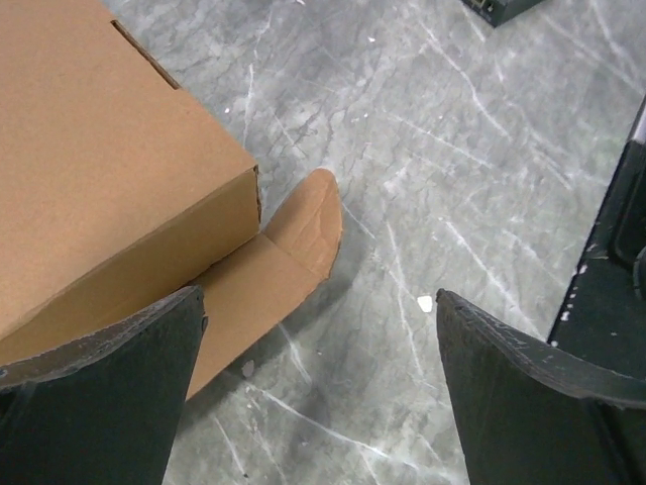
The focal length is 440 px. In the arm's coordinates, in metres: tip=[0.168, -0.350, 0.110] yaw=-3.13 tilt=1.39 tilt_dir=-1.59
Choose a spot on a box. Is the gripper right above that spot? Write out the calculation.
Box: pixel (84, 192)
Spot straight below the gripper: (298, 362)
Gap right in the image: about -0.100 m
Gap up in the image: about 0.052 m
Image right, in the arm's axes = (cos(yaw), sin(yaw)) = (cos(-3.13), sin(-3.13)) = (-1.000, -0.012)
Image up, in the arm's axes = (-sin(yaw), cos(yaw)) = (0.012, -1.000)
Move = gap right * image right + gap up * image up = -0.100 * (-1.000, -0.012) + 0.052 * (0.012, -1.000) = (0.101, -0.051) m
Target = tip + move = (0.168, -0.350) + (0.101, -0.051) = (0.269, -0.401) m
Length of the move = sqrt(0.101^2 + (-0.051)^2) = 0.113 m
Lined up (within 0.02 m)? 0.113 >= 0.02, so no
